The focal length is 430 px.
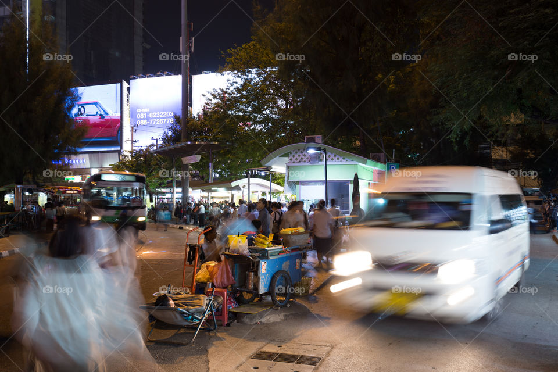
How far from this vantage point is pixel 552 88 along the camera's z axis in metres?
9.17

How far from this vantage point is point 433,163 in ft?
88.0

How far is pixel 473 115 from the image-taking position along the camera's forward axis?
11492mm

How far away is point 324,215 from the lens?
10047 millimetres

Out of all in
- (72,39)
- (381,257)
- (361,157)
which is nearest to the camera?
(381,257)

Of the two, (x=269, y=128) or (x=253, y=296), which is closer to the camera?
(x=253, y=296)

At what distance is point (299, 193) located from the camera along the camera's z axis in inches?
877

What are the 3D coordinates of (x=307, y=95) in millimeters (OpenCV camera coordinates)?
(1439, -4520, 21312)

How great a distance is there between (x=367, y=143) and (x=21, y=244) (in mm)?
18553

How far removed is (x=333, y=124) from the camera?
69.6 ft

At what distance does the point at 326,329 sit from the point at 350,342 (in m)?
0.62

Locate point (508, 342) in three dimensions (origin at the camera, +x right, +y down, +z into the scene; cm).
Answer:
(282, 193, 525)

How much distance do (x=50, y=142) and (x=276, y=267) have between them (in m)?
24.7

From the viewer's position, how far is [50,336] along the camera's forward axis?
2736 millimetres

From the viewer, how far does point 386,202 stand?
278 inches

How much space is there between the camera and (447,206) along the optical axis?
6.26 metres

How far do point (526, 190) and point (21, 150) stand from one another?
4014 cm

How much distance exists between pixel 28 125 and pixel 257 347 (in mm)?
25476

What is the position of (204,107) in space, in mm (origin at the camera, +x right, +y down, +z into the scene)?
(-7244, -7641, 41656)

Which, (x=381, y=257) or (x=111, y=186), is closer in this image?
(x=381, y=257)

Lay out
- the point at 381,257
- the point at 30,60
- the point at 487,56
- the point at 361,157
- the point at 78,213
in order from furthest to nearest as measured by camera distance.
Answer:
the point at 30,60
the point at 361,157
the point at 487,56
the point at 381,257
the point at 78,213

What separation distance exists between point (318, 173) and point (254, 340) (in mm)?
16528

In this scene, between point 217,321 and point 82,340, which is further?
point 217,321
